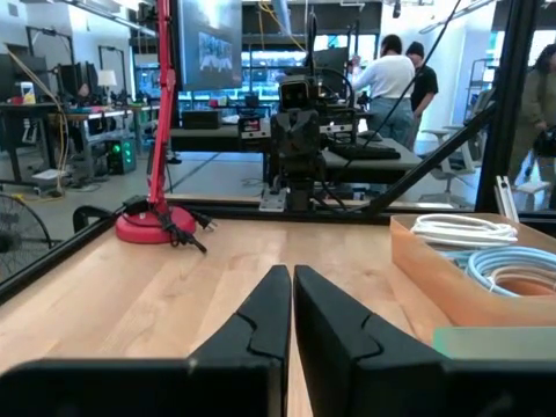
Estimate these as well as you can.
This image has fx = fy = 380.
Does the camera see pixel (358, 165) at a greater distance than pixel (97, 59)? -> no
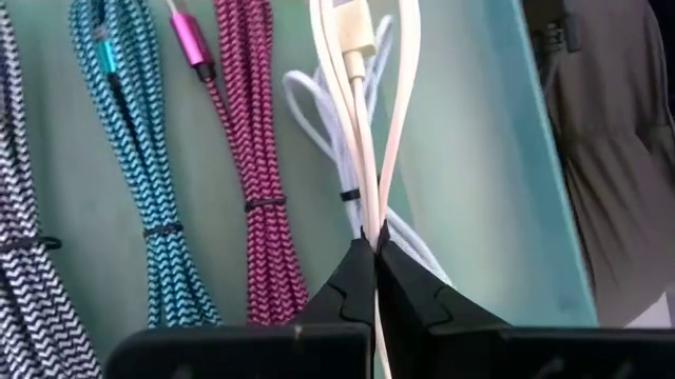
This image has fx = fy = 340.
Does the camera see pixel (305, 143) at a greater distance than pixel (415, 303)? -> yes
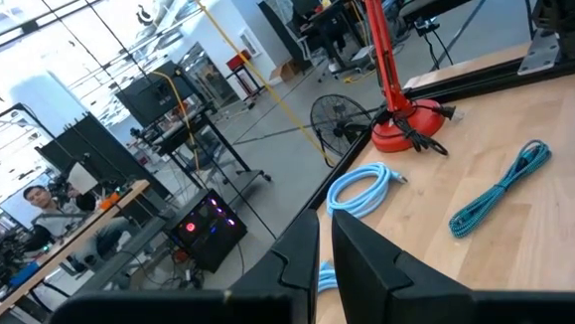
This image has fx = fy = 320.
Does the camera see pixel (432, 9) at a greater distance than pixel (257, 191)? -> no
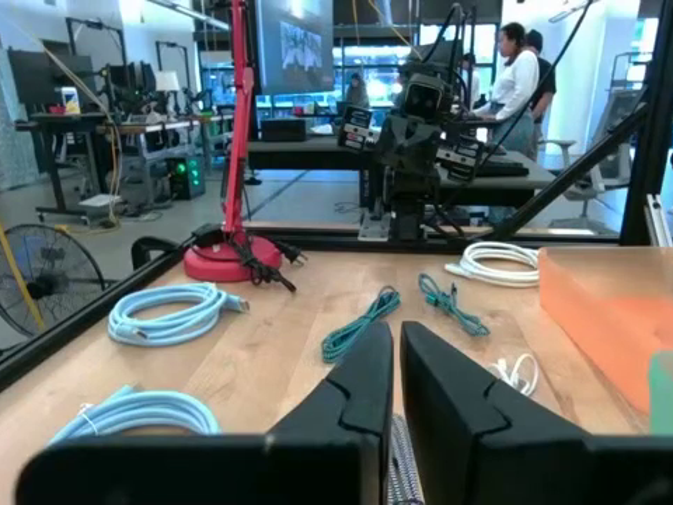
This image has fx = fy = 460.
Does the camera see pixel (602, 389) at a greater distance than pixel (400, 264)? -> no
